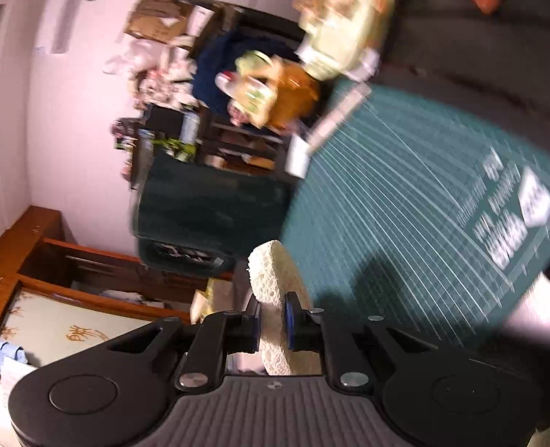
Question: How far off is the pale sponge at (274, 274) from whoever took this picture? Tell me briefly.
Answer: The distance between the lens and the pale sponge at (274, 274) is 12.8 centimeters.

Question: How far does the camera sit from the spot at (405, 247)? Tell me briefly.
Answer: The distance from the camera to the spot at (405, 247) is 16.5 centimeters.

Question: I wonder if the spot at (149, 273) is further away from the camera than the spot at (163, 398). (Y/N)
Answer: Y.

